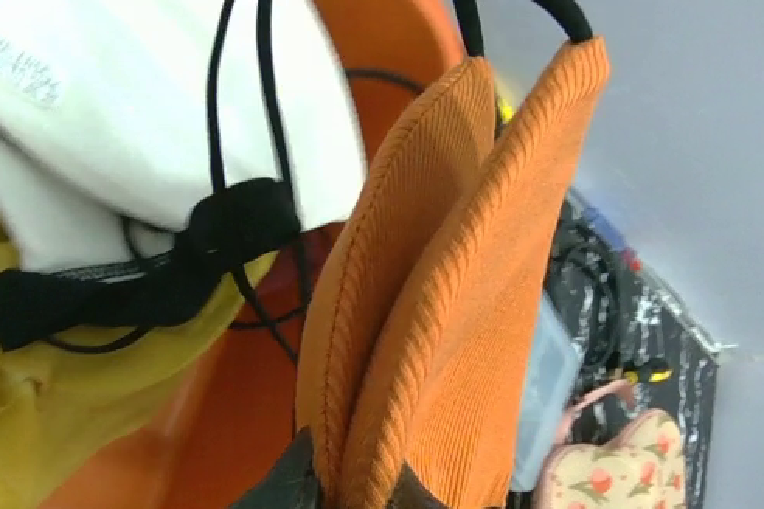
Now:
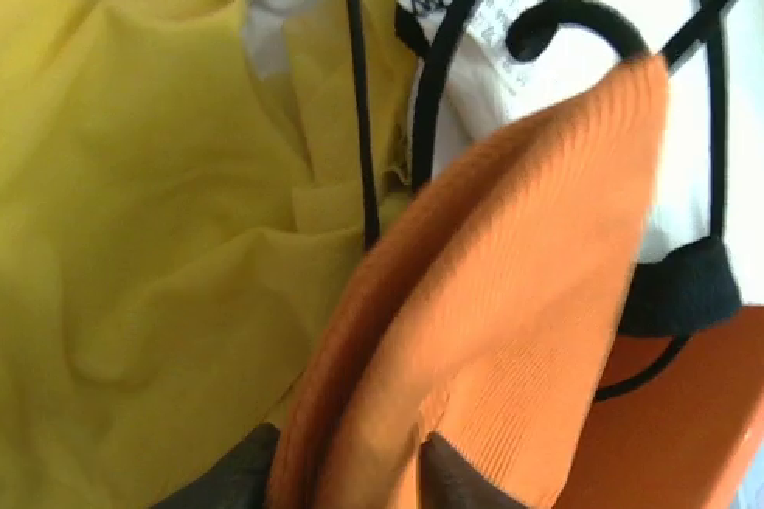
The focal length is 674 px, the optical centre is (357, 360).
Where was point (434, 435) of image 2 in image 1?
moved
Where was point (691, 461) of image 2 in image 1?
hidden
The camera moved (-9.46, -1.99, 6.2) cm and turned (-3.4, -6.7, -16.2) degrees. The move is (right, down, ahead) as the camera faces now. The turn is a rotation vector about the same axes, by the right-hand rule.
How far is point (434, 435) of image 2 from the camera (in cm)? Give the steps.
Same point in image 1: it moved, so can't triangulate
Estimated depth ≈ 13.1 cm
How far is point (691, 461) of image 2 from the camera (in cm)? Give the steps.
Same point in image 1: hidden, so can't triangulate
Estimated depth ≈ 22.8 cm
